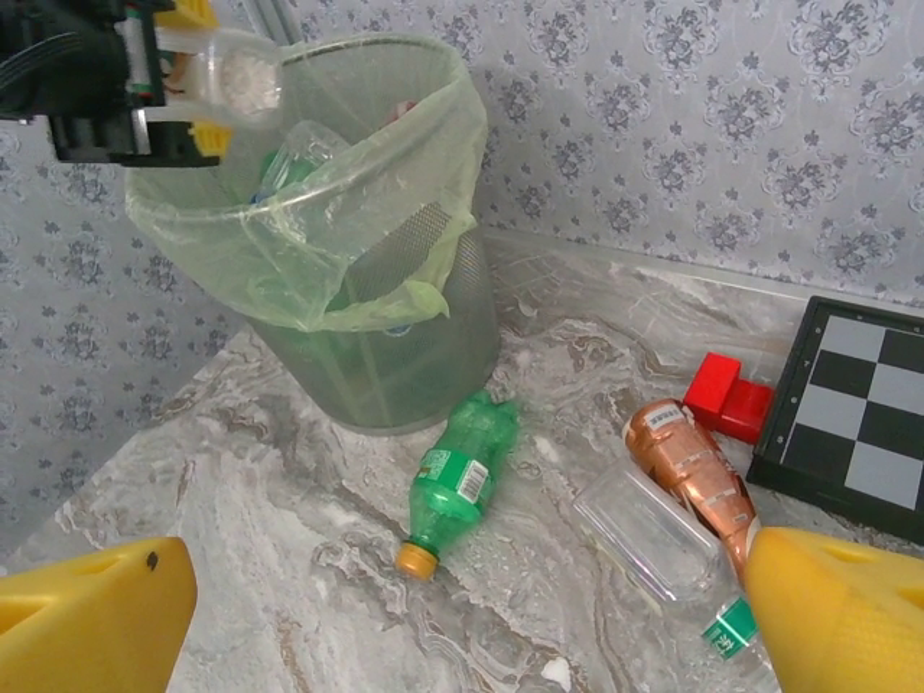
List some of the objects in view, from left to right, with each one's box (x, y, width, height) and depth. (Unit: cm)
- light green trash bag: [126, 35, 361, 297]; 33.0 cm
- green plastic bottle: [396, 390, 122, 190]; 43.7 cm
- crushed copper can: [622, 400, 139, 180]; 41.8 cm
- red block: [683, 352, 91, 93]; 46.7 cm
- black and white checkerboard: [748, 297, 176, 244]; 41.2 cm

